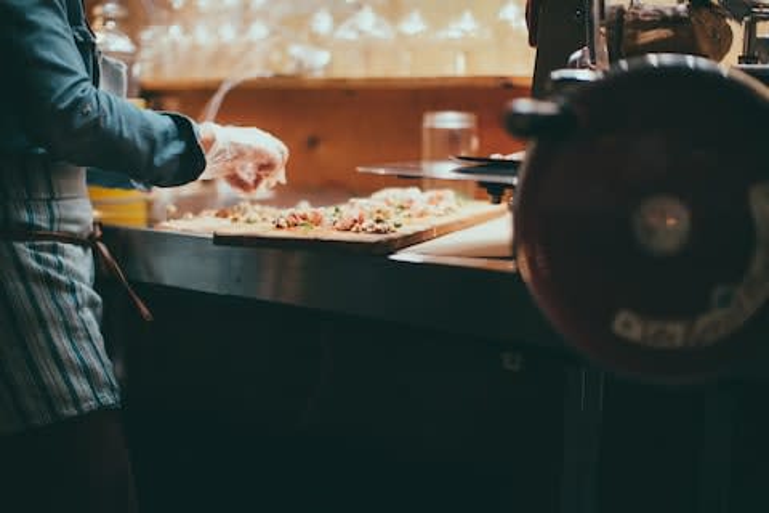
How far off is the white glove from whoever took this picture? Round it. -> about 163 centimetres
